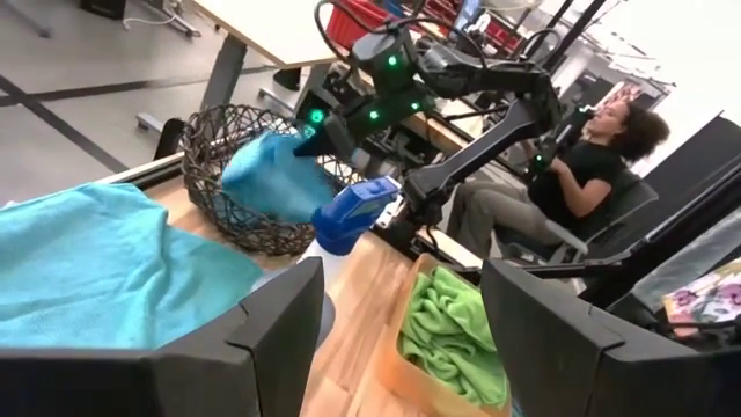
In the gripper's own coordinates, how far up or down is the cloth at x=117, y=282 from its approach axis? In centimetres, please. Down 16.4 centimetres
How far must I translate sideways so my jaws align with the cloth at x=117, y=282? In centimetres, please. Left 30.2 centimetres
